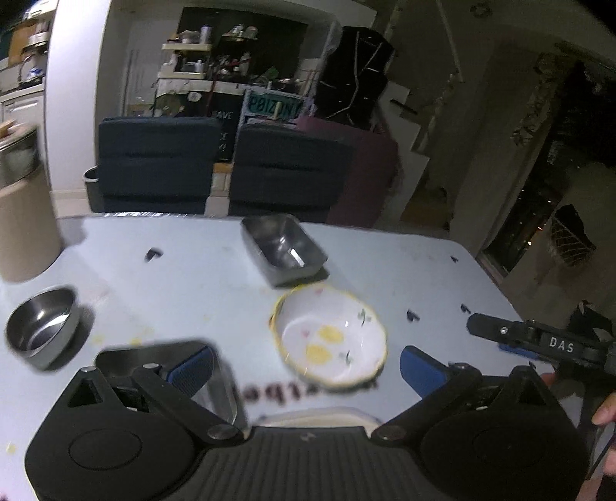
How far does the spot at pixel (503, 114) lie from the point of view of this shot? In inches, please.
76.2
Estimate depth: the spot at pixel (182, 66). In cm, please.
134.3
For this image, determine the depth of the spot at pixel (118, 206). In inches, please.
30.3
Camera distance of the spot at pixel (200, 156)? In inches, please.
29.6
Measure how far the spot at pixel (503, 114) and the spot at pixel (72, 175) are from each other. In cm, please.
368.7
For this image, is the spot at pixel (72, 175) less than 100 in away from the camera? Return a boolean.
True
